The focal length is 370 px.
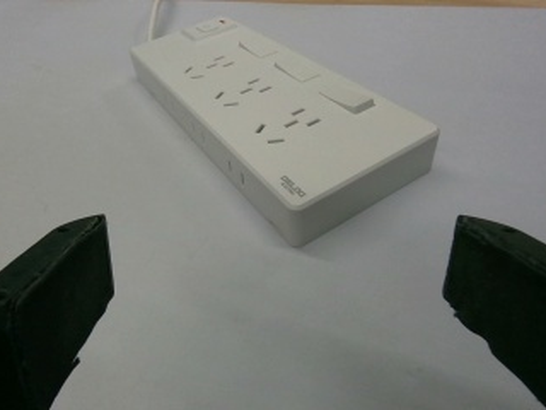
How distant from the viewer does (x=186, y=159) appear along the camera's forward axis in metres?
0.21

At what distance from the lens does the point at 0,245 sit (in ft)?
0.58

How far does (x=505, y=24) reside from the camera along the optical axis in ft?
0.99

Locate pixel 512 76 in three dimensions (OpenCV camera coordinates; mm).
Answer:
(153, -83, 249)

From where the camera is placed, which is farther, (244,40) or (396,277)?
(244,40)

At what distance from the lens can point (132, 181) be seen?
0.671ft

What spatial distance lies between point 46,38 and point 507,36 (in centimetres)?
42.6

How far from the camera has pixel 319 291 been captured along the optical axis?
151 millimetres

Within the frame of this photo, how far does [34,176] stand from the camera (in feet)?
0.70

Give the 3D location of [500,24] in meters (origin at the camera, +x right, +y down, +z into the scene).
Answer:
(0.176, -0.140, 0.302)

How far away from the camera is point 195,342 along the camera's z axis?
0.14 m

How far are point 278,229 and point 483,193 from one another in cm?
9.8

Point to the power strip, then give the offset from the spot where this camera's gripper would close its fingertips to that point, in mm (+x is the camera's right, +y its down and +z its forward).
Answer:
[284,120], offset (6, -50, 80)

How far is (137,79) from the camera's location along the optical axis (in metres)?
0.29

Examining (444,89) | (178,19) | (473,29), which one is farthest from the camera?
(178,19)

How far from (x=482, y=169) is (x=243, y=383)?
0.15 meters

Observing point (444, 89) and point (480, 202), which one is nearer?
point (480, 202)

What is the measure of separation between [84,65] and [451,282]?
0.34m
